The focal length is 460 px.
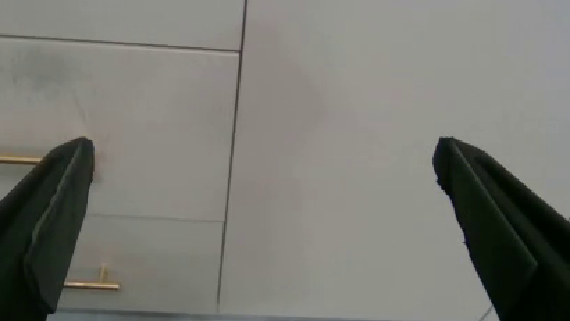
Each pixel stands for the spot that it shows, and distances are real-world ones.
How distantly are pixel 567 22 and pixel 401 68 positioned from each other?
130 mm

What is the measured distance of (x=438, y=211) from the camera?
57.1 cm

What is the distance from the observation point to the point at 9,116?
15.51 inches

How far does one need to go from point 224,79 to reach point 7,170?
0.25 m

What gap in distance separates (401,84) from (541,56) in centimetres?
11.7

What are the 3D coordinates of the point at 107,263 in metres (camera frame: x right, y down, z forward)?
(-0.236, 0.137, 0.583)

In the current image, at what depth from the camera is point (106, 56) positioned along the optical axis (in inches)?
14.29

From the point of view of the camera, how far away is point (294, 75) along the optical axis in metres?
0.40

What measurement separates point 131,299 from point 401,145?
17.55 inches

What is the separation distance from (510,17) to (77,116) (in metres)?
0.38

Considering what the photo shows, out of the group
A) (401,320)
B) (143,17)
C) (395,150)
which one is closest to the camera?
(143,17)

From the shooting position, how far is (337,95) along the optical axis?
0.42 m

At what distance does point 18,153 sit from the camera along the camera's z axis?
1.404 feet

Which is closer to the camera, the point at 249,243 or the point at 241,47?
the point at 241,47

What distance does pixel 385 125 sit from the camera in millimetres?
456

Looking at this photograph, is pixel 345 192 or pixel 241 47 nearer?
pixel 241 47

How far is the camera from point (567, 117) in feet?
1.55

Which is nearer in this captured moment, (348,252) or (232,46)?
(232,46)

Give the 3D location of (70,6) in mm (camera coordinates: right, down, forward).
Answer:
(-163, -118, 328)

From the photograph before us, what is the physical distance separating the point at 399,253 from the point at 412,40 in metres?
0.34

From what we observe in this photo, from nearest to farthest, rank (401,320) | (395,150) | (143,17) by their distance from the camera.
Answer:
1. (143,17)
2. (395,150)
3. (401,320)

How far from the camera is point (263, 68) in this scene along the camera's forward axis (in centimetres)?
39.1

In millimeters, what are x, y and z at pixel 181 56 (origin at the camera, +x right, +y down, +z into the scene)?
(-87, -87, 372)
